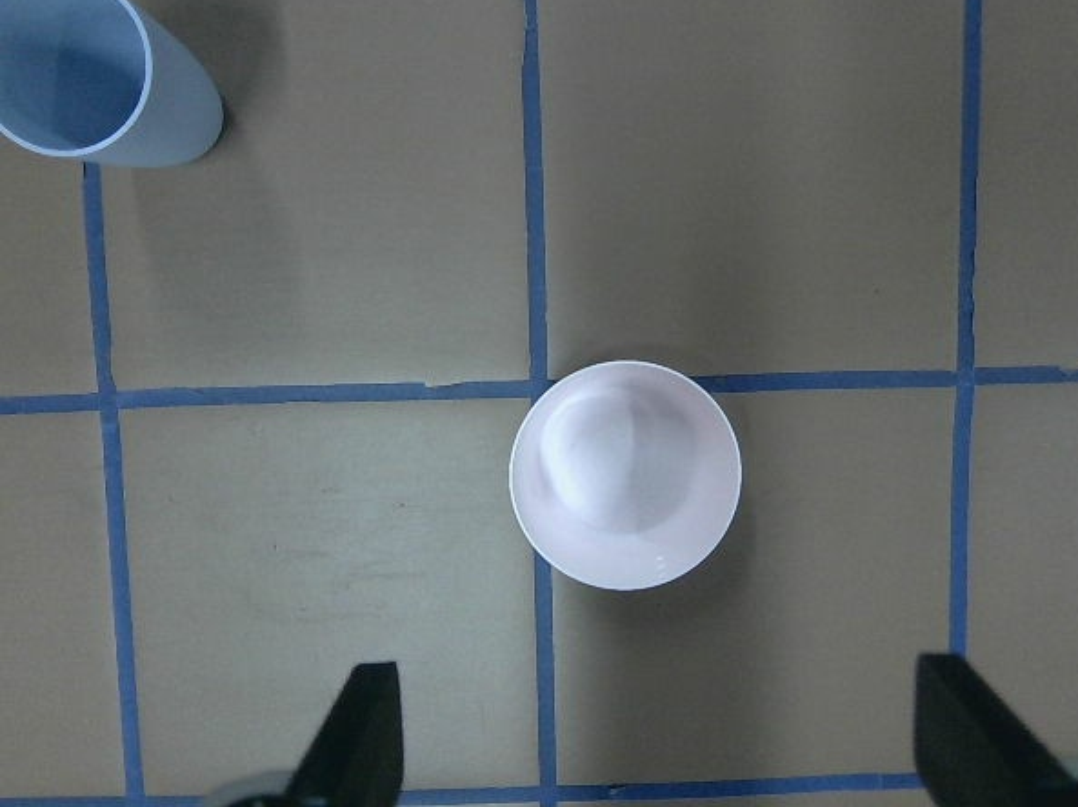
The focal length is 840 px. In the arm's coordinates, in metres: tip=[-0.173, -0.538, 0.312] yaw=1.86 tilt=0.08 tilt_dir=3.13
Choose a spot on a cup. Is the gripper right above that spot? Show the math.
Cup: at (102, 88)
Going straight down, the gripper lands at: (600, 455)
Error right in the image ≈ -0.258 m
Error up in the image ≈ 0.204 m
Image right, in the arm's axes = (cos(yaw), sin(yaw)) = (cos(1.86), sin(1.86)) = (-0.285, 0.958)
Image up, in the arm's axes = (-sin(yaw), cos(yaw)) = (-0.958, -0.285)
Move = error right · image right + error up · image up = -0.258 · (-0.285, 0.958) + 0.204 · (-0.958, -0.285) = (-0.122, -0.305) m
New position = tip + move = (-0.173, -0.538) + (-0.122, -0.305) = (-0.295, -0.843) m
Length of the move = √((-0.122)² + (-0.305)²) = 0.328 m
Lined up (within 0.02 m)? 0.328 ≥ 0.02, so no
